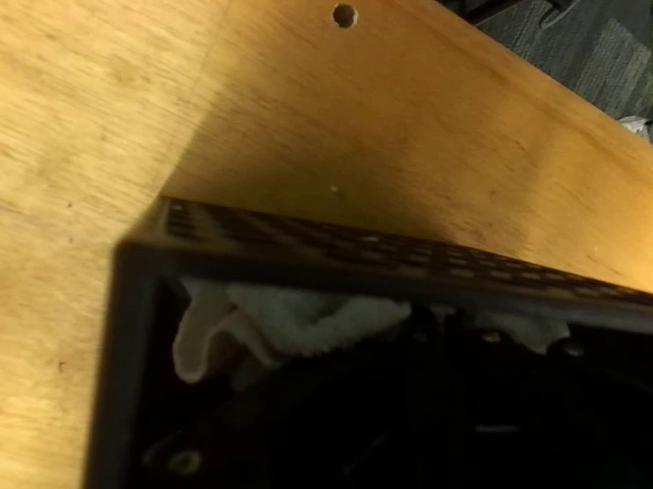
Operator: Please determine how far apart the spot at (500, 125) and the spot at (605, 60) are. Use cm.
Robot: 128.9 centimeters.
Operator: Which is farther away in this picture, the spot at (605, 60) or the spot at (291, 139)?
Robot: The spot at (605, 60).
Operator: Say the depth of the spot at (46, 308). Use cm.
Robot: 18.2 centimeters.
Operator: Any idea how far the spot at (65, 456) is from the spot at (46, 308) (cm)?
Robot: 5.9 centimeters.
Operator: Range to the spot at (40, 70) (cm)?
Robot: 17.1 centimeters.
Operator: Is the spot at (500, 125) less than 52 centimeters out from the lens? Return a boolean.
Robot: True
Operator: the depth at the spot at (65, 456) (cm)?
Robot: 19.1 centimeters.
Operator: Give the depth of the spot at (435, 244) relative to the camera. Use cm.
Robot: 20.2 centimeters.
